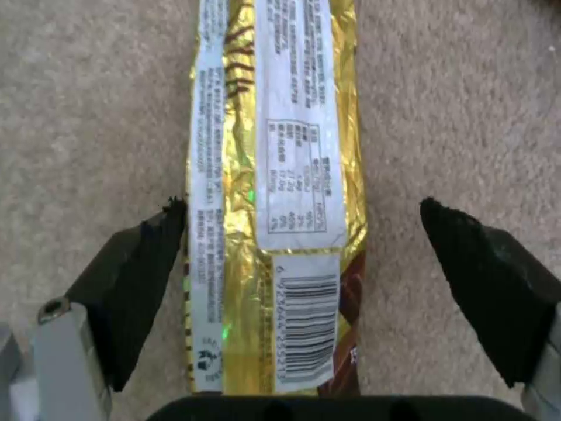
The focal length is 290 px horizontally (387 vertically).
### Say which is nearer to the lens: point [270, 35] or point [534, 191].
Point [270, 35]

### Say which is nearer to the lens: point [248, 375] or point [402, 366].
Point [248, 375]

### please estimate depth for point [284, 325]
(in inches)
4.4 inches

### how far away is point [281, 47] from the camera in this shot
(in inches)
4.7 inches

